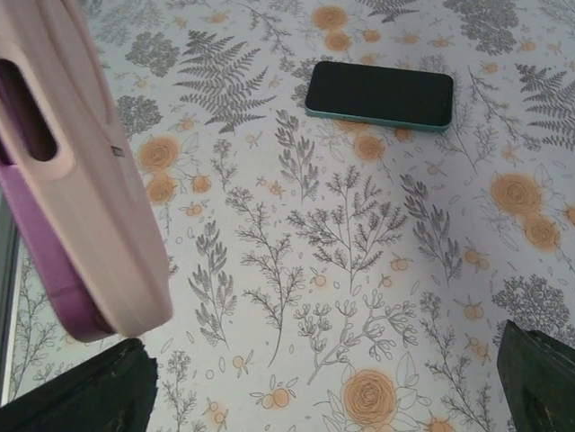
Question: Would the NumPy slice img[:, :img.shape[1] // 2] include the teal phone at pixel (385, 96)?
Answer: no

Question: After a quarter turn clockwise, is the teal phone at pixel (385, 96) above or below the purple phone at pixel (70, 301)?
Answer: below

Question: To keep a napkin apart from the purple phone at pixel (70, 301), which side of the photo, left or right, should it be placed on?
Answer: right

Question: A curtain is raised over the photo from its bottom edge. Which of the teal phone at pixel (385, 96) or the purple phone at pixel (70, 301) gets covered first?
Answer: the purple phone

